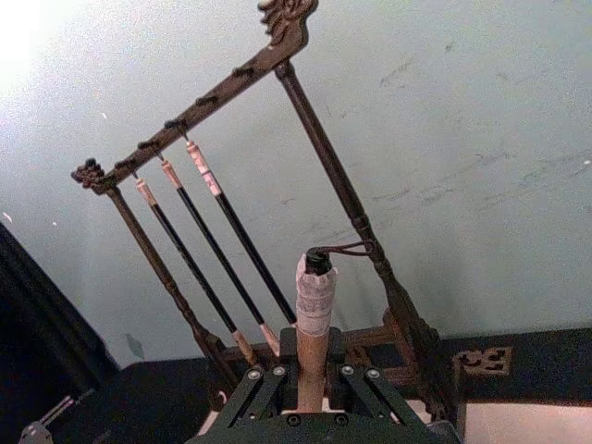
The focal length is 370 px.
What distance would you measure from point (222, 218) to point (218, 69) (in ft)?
0.64

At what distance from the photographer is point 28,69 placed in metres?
0.56

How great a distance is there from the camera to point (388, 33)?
12.08 inches

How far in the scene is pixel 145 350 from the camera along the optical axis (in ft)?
2.72

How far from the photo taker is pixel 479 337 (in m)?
0.39

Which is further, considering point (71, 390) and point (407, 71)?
point (71, 390)

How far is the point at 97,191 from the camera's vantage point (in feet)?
1.31

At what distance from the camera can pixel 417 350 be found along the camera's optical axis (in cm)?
28.3

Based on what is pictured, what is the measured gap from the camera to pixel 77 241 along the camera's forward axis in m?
0.74

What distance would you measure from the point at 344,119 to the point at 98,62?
0.36 metres

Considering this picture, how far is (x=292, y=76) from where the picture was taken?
25.0 cm

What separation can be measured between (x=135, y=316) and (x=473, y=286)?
67.5 centimetres

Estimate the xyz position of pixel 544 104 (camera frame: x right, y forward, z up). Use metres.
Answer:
(0.194, 0.280, 0.092)

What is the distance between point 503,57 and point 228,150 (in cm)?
29.9

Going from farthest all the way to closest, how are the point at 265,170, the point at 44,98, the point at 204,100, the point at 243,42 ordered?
the point at 44,98 > the point at 265,170 > the point at 243,42 > the point at 204,100

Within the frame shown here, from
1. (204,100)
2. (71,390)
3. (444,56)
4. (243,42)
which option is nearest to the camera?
(204,100)

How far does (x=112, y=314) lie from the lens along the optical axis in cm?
82.5

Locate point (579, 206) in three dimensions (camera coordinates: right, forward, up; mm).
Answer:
(238, 300, 13)

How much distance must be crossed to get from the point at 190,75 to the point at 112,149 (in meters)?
0.21

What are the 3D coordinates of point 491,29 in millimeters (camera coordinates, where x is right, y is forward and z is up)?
(150, 273, 146)

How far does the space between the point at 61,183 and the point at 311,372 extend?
0.69 metres

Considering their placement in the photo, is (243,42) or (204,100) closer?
(204,100)

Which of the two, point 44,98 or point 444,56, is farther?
point 44,98
